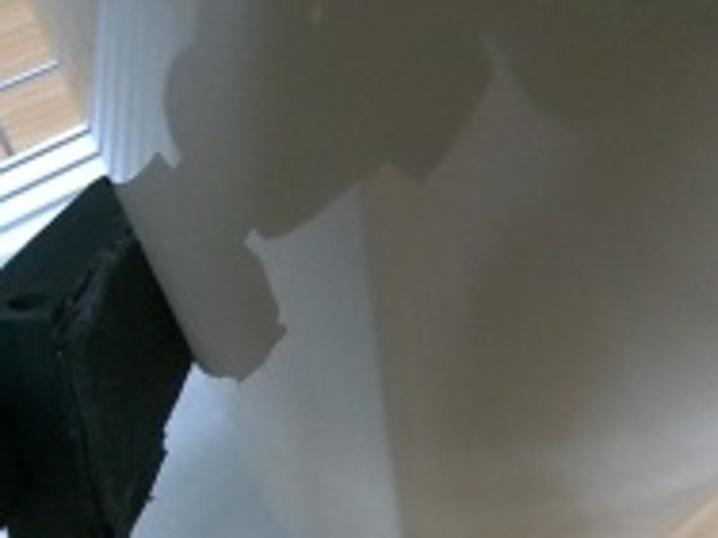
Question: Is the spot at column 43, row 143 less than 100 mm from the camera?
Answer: Nope.

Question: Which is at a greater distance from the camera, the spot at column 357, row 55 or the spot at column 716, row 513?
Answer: The spot at column 716, row 513.

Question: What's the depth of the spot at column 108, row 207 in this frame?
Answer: Approximately 93 mm.

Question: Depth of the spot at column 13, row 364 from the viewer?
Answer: Approximately 77 mm.

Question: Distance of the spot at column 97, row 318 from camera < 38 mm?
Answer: Nope.

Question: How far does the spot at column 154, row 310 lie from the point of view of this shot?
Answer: Approximately 91 mm.

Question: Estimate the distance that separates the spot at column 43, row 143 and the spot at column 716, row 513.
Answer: Approximately 187 mm.

